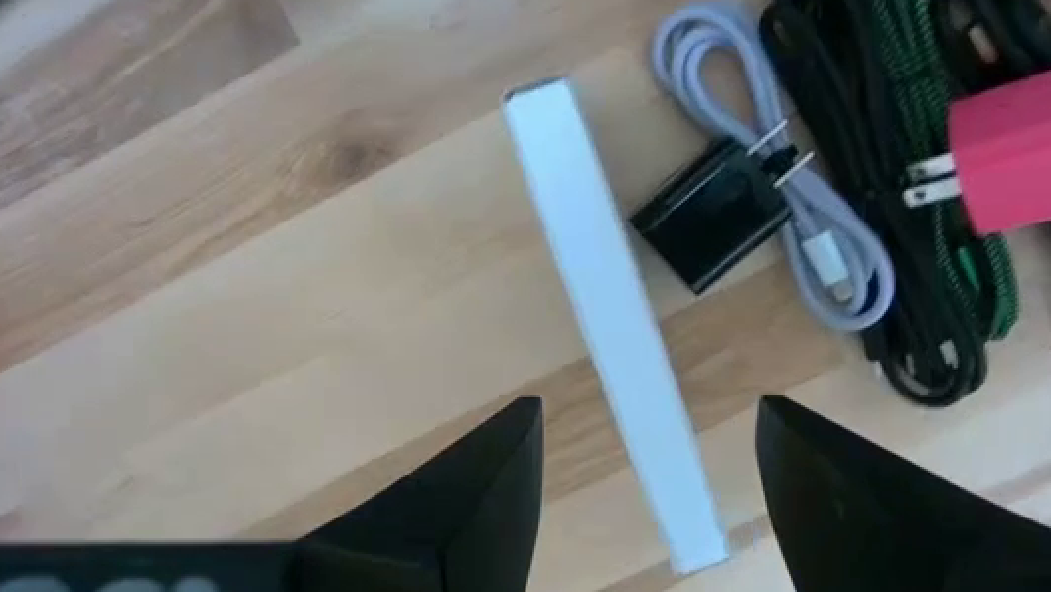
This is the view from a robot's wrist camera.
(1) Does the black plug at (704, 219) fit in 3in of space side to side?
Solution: yes
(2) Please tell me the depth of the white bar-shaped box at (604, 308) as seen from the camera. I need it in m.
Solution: 0.137m, roughly.
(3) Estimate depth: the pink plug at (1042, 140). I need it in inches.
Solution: It's 6.5in away.
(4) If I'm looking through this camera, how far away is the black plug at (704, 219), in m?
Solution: Approximately 0.186m.
